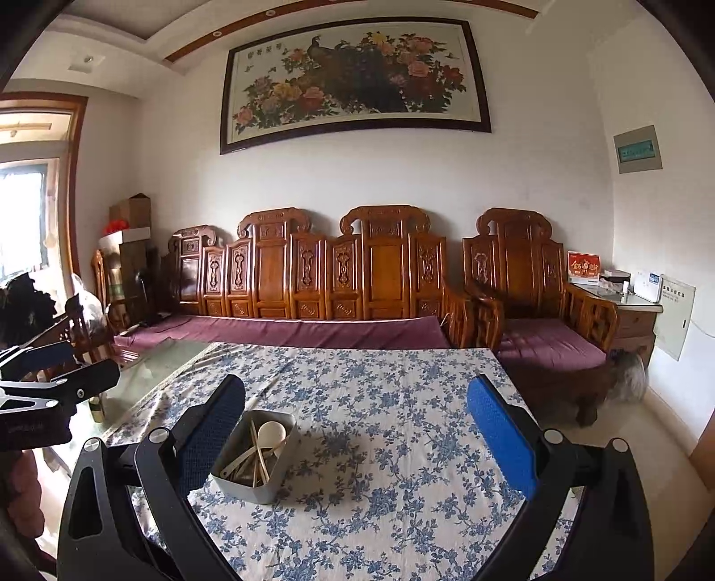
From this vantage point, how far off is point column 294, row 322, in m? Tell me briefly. 1.58 metres, roughly.
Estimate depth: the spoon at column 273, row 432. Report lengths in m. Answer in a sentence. It's roughly 0.51 metres from the lens.
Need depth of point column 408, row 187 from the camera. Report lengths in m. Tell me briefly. 1.52 metres from the camera.
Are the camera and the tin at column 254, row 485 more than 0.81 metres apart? no
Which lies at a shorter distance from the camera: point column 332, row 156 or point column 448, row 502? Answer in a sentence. That's point column 448, row 502.
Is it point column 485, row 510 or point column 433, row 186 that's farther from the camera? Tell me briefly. Point column 433, row 186, by depth.
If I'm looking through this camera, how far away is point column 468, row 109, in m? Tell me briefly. About 1.29 metres.
